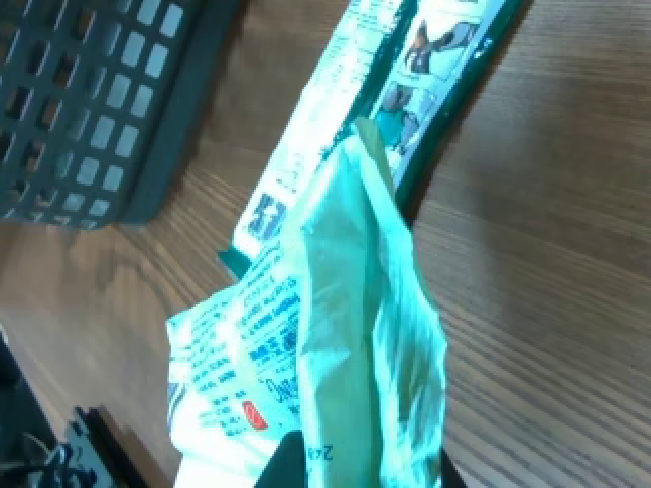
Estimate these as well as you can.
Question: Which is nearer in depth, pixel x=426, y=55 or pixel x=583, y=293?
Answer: Pixel x=583, y=293.

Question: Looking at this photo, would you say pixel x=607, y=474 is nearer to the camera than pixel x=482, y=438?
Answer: Yes.

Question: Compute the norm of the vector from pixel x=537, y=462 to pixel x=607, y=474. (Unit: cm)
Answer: 3.1 cm.

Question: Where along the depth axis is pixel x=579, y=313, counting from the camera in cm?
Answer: 27.8 cm.

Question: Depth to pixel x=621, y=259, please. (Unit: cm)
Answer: 27.0 cm.

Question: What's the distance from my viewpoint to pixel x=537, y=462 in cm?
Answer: 27.7 cm.

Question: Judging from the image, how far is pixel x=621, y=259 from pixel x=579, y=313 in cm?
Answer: 3.0 cm.

